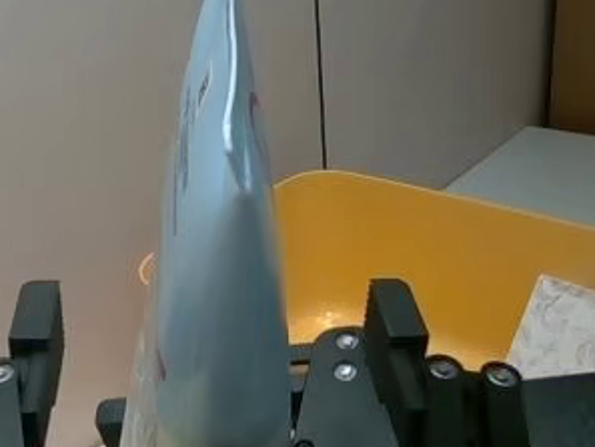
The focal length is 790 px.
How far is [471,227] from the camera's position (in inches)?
21.74

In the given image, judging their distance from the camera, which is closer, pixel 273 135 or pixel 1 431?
pixel 1 431

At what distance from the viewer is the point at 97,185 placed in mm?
462

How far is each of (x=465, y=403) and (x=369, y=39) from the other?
1.768 ft

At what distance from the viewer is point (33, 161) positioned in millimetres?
420

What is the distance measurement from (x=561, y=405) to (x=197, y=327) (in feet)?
0.34

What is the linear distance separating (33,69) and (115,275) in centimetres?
14.8

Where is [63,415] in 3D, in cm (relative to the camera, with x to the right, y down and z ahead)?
(-14.6, 12.0, 48.5)

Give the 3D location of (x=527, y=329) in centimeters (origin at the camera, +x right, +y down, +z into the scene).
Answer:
(13.2, 6.1, 48.7)

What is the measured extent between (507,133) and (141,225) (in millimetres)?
567

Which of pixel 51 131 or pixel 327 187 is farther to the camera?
pixel 327 187

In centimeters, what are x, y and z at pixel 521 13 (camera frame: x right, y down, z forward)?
(24.5, -23.3, 89.4)

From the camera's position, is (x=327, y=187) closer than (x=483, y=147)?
Yes

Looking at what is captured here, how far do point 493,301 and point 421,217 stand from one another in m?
0.07

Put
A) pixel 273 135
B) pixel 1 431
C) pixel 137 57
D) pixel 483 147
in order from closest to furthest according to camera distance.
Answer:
pixel 1 431
pixel 137 57
pixel 273 135
pixel 483 147

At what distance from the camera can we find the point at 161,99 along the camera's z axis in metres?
0.49

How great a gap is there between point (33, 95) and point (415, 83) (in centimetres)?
42.2

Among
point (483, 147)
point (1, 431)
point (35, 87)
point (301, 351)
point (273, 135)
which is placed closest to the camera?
point (1, 431)

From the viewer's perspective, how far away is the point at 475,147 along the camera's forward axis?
882mm

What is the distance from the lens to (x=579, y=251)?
1.696 ft

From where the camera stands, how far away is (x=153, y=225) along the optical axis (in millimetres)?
510

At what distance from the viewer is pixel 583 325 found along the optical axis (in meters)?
0.48

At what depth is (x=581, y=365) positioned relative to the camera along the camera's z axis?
470 mm
